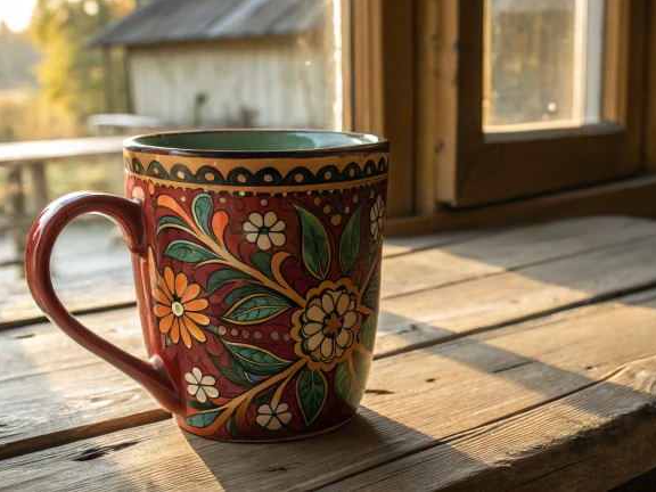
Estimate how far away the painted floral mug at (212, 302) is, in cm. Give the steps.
Opposite edges: (28, 284), (381, 284)
Real size ≈ 17.4 cm
Size in pixels = 381 − 28 = 353 px
Focal length ≈ 780 px
Distance = focal length × real size / size in pixels = 780 × 17.4 / 353 = 38.4 cm
